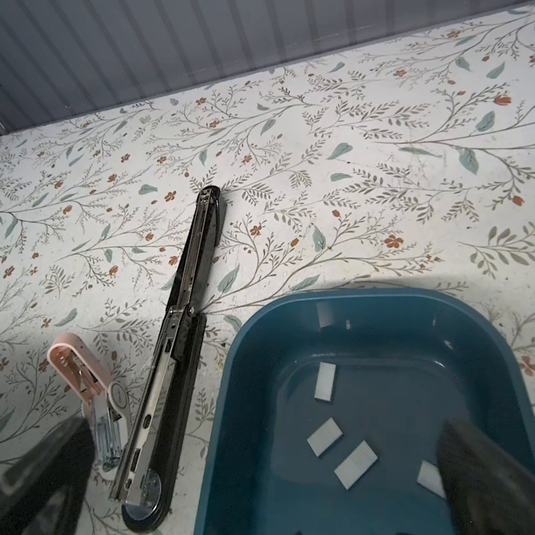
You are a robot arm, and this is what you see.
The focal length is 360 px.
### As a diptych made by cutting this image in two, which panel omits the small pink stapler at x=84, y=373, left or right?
right

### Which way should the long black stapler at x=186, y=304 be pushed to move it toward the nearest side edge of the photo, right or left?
left

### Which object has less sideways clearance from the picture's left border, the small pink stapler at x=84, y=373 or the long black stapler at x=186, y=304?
the small pink stapler

